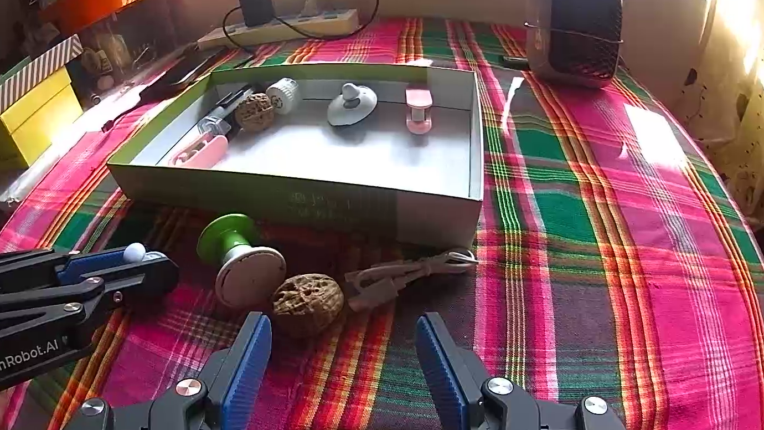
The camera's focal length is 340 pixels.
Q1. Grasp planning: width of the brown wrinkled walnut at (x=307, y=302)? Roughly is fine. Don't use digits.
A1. three centimetres

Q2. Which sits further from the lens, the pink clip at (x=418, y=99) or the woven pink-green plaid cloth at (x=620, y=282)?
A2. the pink clip

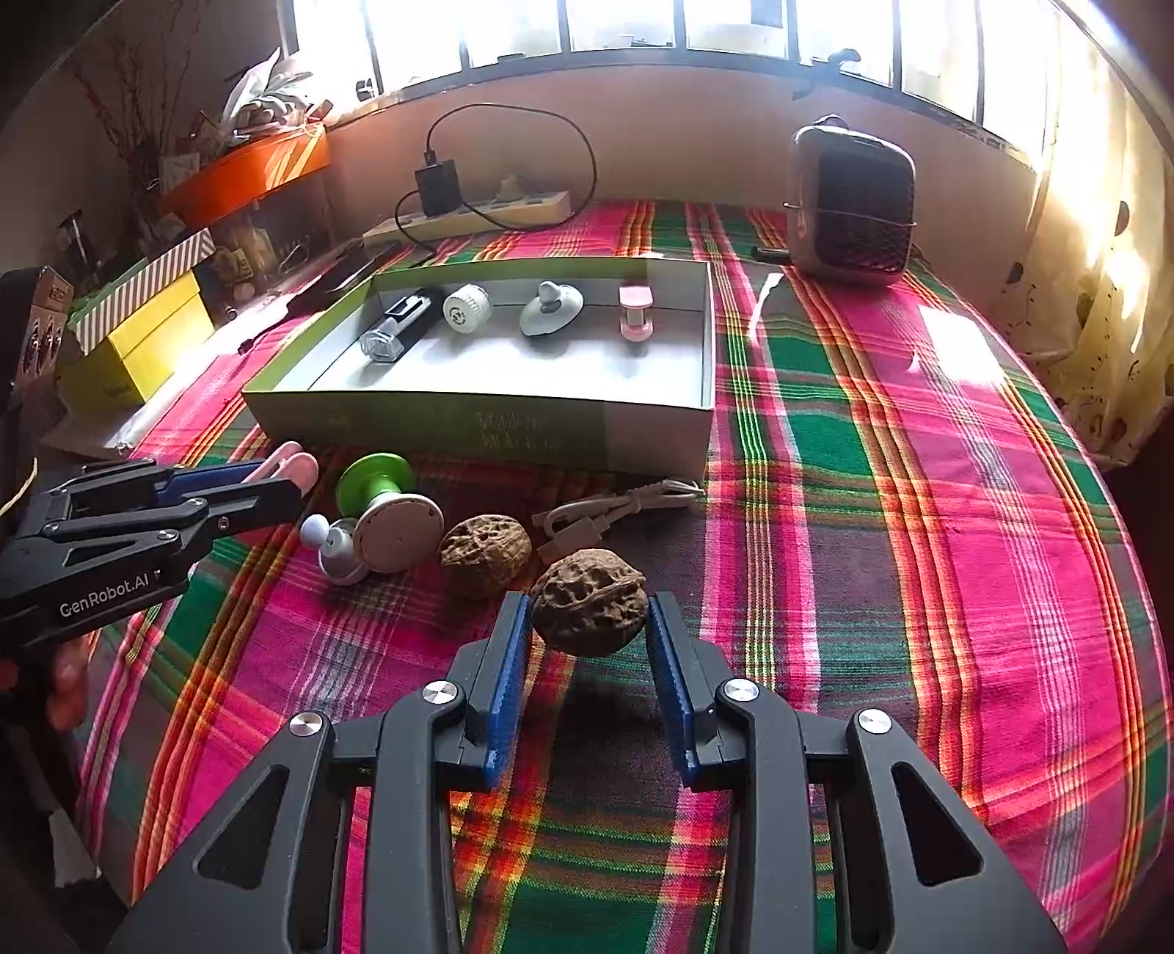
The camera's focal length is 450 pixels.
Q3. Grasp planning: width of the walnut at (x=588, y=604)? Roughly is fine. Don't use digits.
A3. three centimetres

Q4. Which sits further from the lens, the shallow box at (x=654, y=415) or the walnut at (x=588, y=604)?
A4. the shallow box

